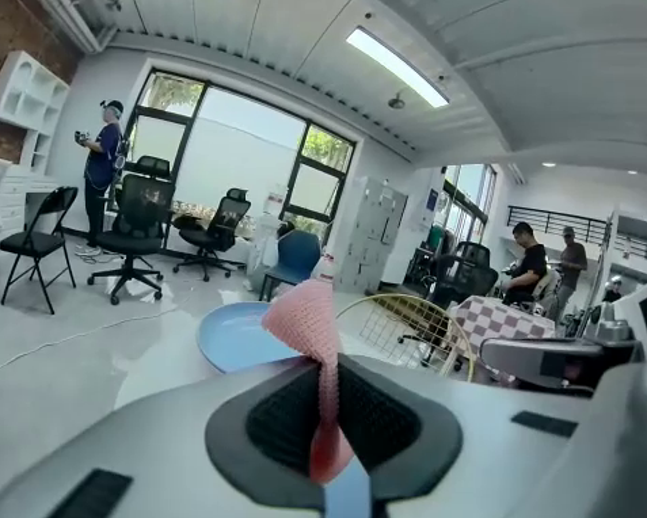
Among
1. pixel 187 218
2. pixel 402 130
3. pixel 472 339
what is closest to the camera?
pixel 472 339

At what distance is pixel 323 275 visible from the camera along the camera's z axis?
2.914 m

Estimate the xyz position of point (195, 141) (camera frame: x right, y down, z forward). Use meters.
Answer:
(-1.797, -1.640, 2.369)

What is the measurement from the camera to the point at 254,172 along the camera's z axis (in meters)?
2.827

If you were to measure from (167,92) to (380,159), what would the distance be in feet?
11.611

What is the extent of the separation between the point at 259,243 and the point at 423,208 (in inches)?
134.69

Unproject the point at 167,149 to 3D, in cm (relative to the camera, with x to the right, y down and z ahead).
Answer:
(-218.0, -151.0, 224.5)

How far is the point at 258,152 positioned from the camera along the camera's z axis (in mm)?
2775

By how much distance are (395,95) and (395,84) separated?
8.30 inches

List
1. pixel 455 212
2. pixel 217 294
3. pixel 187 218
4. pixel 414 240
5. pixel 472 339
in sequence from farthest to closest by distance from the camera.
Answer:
pixel 455 212 > pixel 414 240 > pixel 187 218 > pixel 217 294 > pixel 472 339

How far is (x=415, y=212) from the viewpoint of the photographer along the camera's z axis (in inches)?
153.92

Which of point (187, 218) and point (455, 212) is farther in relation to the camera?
point (455, 212)

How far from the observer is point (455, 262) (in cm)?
155.2

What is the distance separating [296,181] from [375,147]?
59.27 inches

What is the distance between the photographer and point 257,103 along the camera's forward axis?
255.2 centimetres

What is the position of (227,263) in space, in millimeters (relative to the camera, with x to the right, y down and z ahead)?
(-1337, 71, 2701)

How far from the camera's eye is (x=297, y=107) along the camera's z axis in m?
2.610

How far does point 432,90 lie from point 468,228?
16.501 feet

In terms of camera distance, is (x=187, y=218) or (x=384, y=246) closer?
(x=187, y=218)

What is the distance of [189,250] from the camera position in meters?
2.426

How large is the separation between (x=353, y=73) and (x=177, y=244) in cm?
311.4

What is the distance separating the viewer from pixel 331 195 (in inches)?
136.28

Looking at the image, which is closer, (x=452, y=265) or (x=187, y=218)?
(x=452, y=265)
